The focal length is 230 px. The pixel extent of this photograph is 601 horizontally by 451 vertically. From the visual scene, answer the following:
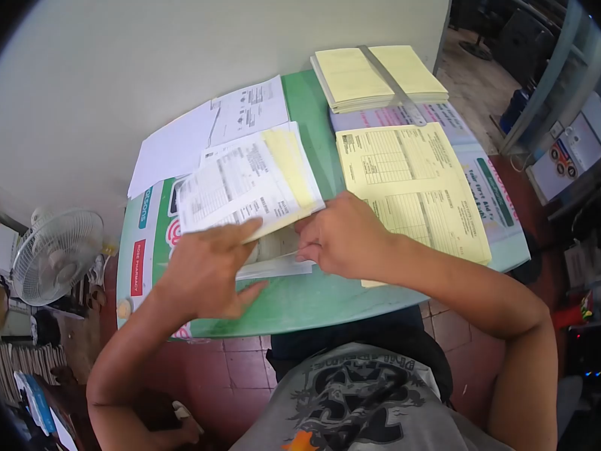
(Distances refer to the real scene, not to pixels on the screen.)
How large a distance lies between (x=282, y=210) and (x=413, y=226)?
0.201 metres

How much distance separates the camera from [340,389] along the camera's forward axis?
0.836 feet

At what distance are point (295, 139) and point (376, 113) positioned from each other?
19.3 centimetres

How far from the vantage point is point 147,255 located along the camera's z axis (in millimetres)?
410

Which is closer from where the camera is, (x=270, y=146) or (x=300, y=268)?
(x=300, y=268)

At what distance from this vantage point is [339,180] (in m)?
0.391

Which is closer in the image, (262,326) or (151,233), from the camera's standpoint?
(262,326)

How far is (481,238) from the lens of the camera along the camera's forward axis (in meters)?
0.274

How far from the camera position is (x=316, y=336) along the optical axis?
44.7 cm

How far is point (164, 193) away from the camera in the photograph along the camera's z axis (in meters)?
0.468

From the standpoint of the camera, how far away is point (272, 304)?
32.9cm

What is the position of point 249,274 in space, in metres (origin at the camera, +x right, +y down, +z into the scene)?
(-0.078, 0.075, 0.338)

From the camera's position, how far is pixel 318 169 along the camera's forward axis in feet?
1.332

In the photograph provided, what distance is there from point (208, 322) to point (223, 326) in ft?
0.100

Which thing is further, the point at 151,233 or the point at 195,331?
the point at 151,233

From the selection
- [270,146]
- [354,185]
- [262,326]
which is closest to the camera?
[262,326]

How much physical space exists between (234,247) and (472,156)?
1.512 feet

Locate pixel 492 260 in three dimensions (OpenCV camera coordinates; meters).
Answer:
(0.308, 0.055, 0.270)

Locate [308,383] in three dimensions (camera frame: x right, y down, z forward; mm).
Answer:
(11, 243, 295)

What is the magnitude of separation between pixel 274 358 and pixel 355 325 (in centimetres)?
21.6

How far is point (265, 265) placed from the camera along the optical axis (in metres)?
0.322

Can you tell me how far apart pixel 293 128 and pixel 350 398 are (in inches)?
18.26

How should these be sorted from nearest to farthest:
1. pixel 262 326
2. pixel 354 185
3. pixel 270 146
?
pixel 262 326 < pixel 354 185 < pixel 270 146
